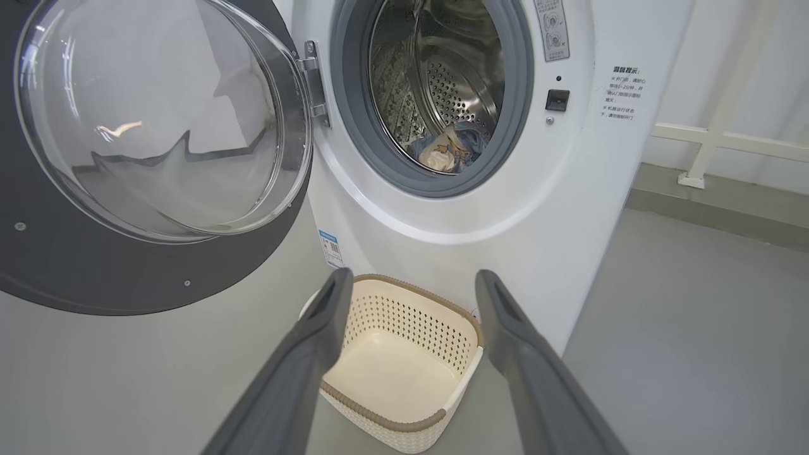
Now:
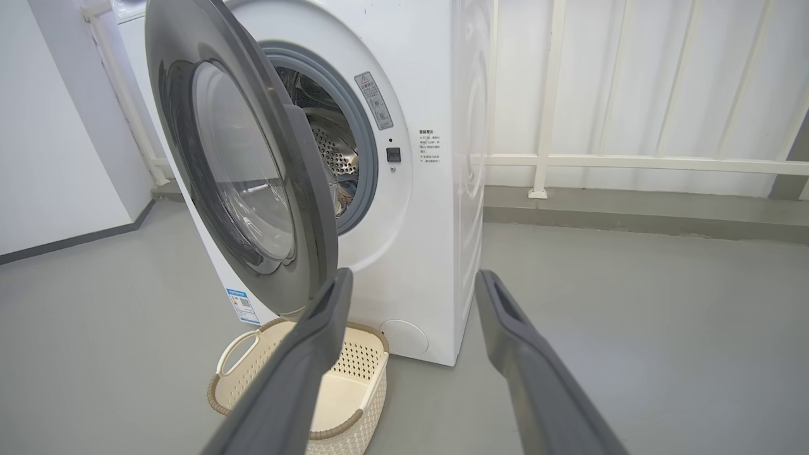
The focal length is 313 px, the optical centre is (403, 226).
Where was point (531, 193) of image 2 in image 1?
[682, 179]
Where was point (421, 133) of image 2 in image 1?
[616, 71]
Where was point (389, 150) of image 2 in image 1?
[552, 93]
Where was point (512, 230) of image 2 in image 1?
[646, 221]
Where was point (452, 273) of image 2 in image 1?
[596, 273]
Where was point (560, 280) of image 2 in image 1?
[707, 298]
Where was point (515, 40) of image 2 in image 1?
out of view
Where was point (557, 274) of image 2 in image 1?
[703, 289]
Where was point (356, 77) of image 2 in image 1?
out of view
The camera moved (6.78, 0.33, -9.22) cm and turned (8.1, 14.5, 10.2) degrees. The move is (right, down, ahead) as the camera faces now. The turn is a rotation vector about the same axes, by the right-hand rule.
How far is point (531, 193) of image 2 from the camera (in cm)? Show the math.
Same point in image 1: (682, 179)
Lens distortion: too large to triangulate
Estimated depth ≈ 122.1 cm
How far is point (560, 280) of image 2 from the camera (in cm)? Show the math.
Same point in image 1: (707, 298)
Lens distortion: too large to triangulate
Estimated depth ≈ 88.4 cm
